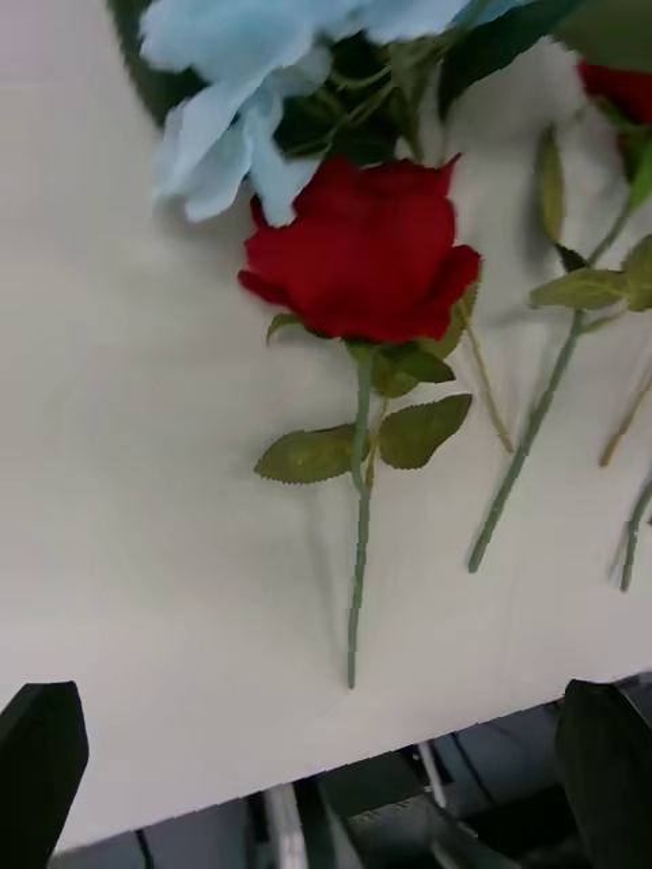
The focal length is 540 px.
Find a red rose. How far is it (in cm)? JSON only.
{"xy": [390, 251], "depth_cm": 17.5}
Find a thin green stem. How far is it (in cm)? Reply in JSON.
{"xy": [366, 399], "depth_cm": 23.0}
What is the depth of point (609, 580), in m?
0.403
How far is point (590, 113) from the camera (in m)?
0.245
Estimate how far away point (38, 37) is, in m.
0.174
